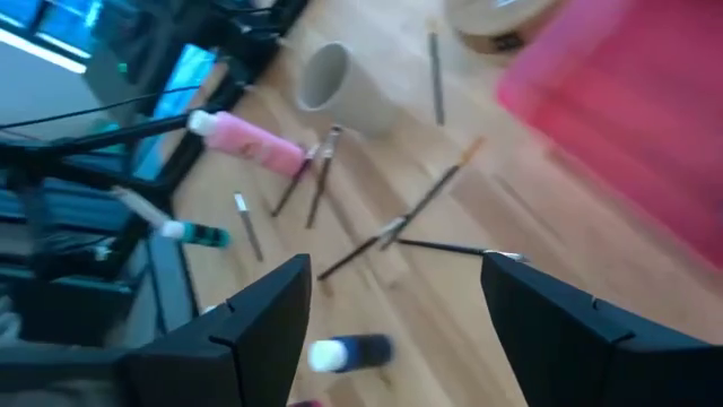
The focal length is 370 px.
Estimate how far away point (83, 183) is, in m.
0.67
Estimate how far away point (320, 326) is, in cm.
46.4
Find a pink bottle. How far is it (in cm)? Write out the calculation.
Pixel: (232, 136)
Endpoints: (188, 119), (302, 161)
Apparent size = sqrt((302 - 188)^2 + (161 - 119)^2) = 121 px
True size ≈ 16.1 cm
Distance from the camera = focal length * true size / apparent size = 370 * 16.1 / 121 = 49.2 cm
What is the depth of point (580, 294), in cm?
7.5
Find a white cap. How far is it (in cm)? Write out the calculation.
Pixel: (328, 351)
Endpoints: (308, 356), (347, 356)
Apparent size = 347 - 308 = 39 px
True size ≈ 3.5 cm
Distance from the camera = focal length * true size / apparent size = 370 * 3.5 / 39 = 33.2 cm
